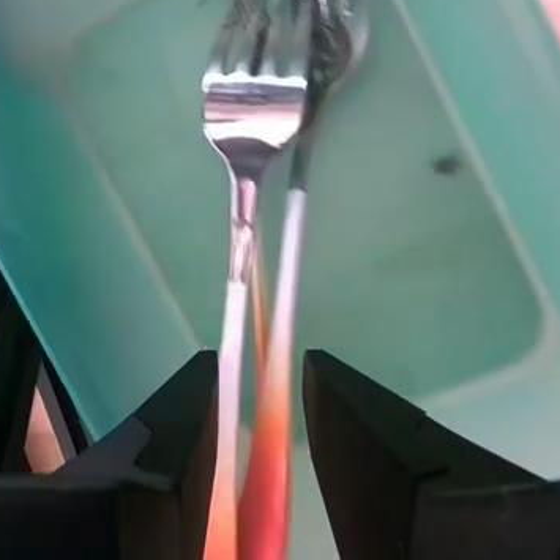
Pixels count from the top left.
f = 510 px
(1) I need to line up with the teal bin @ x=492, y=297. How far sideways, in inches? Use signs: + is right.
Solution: 3.2
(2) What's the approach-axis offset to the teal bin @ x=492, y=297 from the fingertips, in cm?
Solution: 5.5
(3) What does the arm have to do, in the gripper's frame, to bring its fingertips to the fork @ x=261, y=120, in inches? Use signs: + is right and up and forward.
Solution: (0.1, 1.9, 1.6)
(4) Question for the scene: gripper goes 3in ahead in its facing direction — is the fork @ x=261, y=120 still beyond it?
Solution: no
